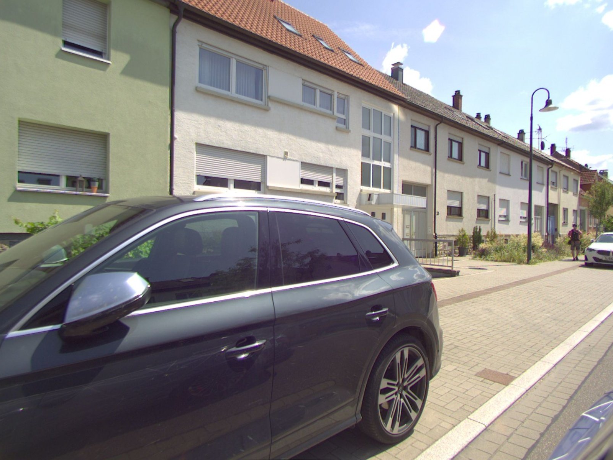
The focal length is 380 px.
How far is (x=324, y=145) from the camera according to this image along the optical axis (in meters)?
13.5

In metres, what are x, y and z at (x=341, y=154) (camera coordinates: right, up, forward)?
(1.29, 2.71, 14.19)

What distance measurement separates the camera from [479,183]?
22434 millimetres

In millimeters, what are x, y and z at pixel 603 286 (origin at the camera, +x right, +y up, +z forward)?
(7607, -1385, 10175)

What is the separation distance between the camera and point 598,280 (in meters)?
11.4

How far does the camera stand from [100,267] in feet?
9.42

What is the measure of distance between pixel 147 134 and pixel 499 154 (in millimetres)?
22120

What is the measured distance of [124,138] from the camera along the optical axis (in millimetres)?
8713

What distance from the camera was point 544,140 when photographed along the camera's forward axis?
122 feet

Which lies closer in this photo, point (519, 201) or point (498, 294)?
point (498, 294)

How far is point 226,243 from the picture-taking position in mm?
1935

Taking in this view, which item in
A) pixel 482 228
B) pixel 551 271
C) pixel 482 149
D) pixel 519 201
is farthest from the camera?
pixel 519 201

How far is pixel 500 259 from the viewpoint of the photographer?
17.7 metres

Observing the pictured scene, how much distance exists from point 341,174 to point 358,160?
1143 millimetres

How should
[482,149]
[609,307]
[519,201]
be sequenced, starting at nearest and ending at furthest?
[609,307] < [482,149] < [519,201]

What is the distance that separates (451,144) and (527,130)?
2408cm

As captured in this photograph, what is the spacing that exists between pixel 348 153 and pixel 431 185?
6.49 m

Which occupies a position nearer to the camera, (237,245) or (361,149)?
(237,245)

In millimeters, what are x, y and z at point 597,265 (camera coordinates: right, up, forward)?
(11534, -1362, 15712)

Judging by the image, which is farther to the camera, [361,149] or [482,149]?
[482,149]

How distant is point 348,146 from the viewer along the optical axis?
47.3ft

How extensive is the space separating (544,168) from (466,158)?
45.1 feet

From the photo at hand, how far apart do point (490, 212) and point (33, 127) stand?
23.3 m
